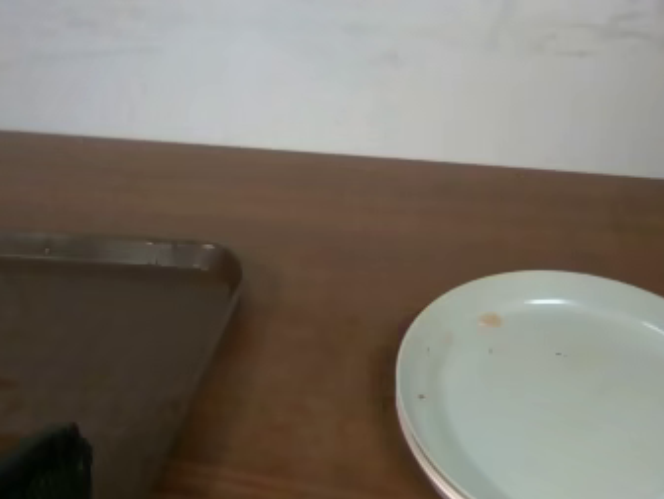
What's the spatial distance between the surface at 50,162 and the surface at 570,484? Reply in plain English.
The surface at 50,162 and the surface at 570,484 sit about 54.8 cm from each other.
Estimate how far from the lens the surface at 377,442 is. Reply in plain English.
The distance between the lens and the surface at 377,442 is 32.2 cm.
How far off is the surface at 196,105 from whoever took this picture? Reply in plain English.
The range from the camera to the surface at 196,105 is 64.9 cm.
